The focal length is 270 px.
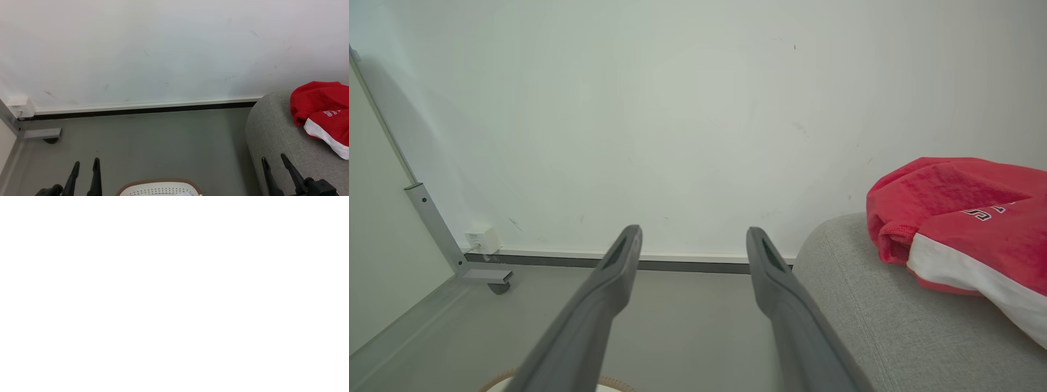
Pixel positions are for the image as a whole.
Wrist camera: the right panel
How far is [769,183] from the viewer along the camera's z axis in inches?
26.41

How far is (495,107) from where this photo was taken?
704mm

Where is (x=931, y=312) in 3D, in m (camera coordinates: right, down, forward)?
(0.222, 0.089, 0.240)

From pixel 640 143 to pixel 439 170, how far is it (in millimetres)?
724

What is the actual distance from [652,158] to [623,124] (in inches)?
4.27

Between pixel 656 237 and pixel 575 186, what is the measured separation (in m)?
0.281

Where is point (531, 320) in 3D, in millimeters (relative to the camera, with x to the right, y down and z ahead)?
(-471, 292, 745)

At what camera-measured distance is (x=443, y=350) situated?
2.232ft

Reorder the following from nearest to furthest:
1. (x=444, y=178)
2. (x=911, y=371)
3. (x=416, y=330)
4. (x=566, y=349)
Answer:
(x=566, y=349) → (x=911, y=371) → (x=416, y=330) → (x=444, y=178)

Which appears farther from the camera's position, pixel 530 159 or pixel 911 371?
pixel 530 159

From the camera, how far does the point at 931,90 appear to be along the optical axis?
51.1 cm

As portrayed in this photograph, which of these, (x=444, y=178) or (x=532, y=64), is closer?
(x=532, y=64)

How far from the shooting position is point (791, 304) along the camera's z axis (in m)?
0.073

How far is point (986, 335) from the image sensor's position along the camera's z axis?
0.671 feet

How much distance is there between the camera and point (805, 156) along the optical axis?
0.623 meters

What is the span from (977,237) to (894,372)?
135 millimetres

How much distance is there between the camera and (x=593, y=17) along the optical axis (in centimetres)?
56.2

